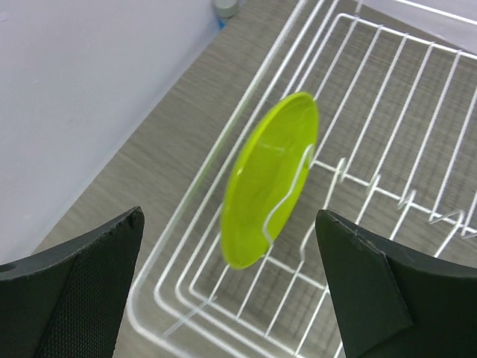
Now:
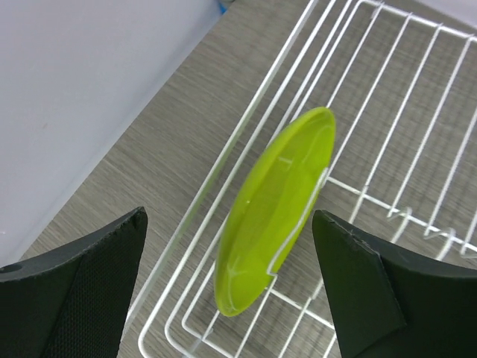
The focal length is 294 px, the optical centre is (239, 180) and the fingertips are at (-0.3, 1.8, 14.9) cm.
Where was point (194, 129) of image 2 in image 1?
[198, 125]
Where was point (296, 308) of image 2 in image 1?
[290, 273]
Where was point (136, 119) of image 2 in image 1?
[146, 118]
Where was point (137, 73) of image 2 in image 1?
[148, 78]
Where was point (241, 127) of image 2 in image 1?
[234, 120]
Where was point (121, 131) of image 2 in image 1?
[134, 128]
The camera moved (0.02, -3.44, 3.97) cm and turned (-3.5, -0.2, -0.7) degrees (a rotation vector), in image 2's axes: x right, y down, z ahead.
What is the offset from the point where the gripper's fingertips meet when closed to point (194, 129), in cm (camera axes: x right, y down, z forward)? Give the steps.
In image 1: (198, 125)
Lens distortion: small
Without the rotation = (198, 125) rotated by (3.5, 0.2, 0.7) degrees = (199, 106)
Parallax in y = 106 - 129 = -23 px
Pixels from centre = 106 - 180 = -74 px
Depth = (focal length * move down - pixels from centre * move ahead) / parallax = (294 * (-3.44) - (-74) * 3.97) / (-23) = (-1011.36 - (-293.78)) / (-23) = -717.58 / (-23) = 31.2 cm
Right of the camera = (x - centre x) * depth / focal length = (194 - 239) * 31.2 / 294 = -4.8 cm
Down from the camera = (y - centre y) * depth / focal length = (129 - 180) * 31.2 / 294 = -5.4 cm
From the fingertips = (right, down, depth) - fingertips = (-4.8, -5.4, 31.2) - (-0.3, 1.8, 14.9) = (-4.5, -7.2, 16.3) cm
Between the fingers? no
